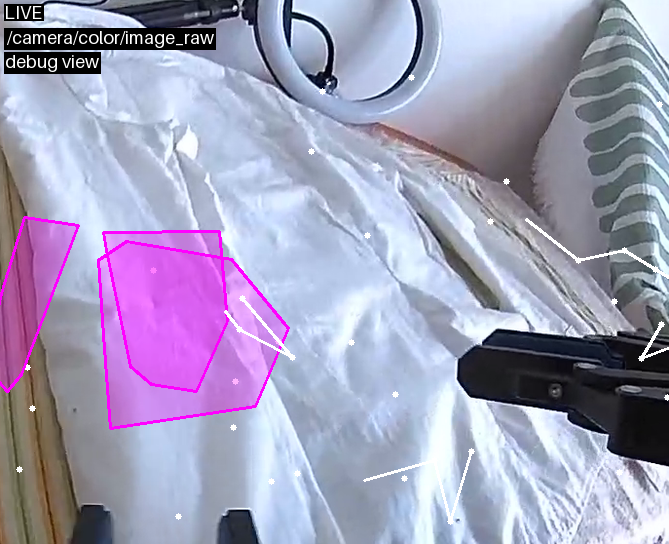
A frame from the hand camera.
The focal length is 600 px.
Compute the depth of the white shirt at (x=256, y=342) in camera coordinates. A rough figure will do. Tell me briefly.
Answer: Roughly 277 mm from the viewpoint.
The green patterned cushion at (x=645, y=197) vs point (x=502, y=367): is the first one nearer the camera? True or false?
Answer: False.
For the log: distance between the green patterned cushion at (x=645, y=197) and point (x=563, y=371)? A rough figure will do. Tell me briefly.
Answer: That's roughly 769 mm.
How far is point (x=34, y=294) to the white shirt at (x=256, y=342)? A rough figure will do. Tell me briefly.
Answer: It comes to 104 mm.
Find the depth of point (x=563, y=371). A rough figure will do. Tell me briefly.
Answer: The camera is 191 mm from point (x=563, y=371).
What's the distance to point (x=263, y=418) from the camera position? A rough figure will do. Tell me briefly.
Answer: Close to 234 mm.
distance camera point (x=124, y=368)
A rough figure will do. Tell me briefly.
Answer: About 213 mm from the camera.
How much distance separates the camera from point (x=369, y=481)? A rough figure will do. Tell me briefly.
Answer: Somewhere near 233 mm.
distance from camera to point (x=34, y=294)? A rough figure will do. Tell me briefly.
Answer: Close to 237 mm.
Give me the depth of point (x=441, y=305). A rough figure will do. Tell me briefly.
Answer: Around 390 mm.
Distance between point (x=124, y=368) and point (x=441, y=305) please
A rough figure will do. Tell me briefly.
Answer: Just about 232 mm.
